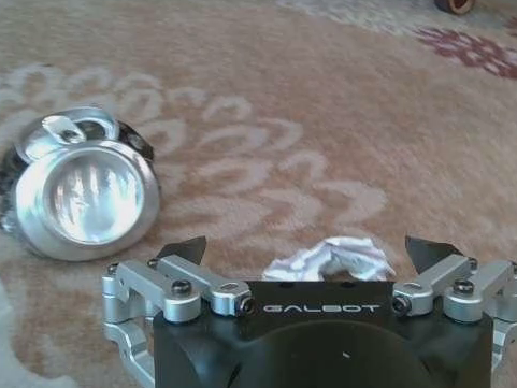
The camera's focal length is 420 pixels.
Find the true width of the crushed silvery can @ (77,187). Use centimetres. About 7.7 cm.
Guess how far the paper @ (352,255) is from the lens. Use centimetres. The depth is 21.9 cm.
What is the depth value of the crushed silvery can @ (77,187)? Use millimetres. I'd estimate 201 mm.
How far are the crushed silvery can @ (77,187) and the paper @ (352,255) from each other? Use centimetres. ~14.0 cm
